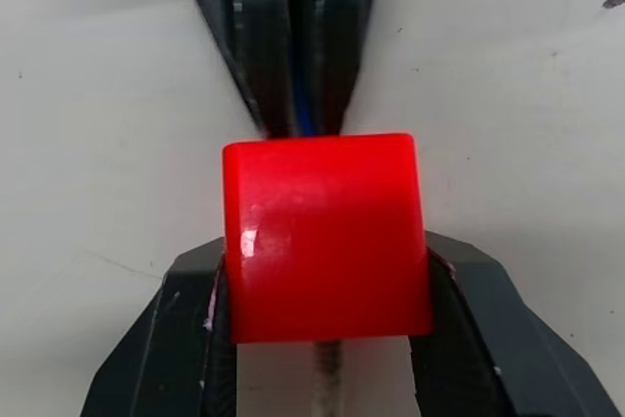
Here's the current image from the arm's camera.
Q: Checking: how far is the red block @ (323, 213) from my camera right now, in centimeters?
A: 8.0
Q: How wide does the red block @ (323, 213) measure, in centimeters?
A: 2.9
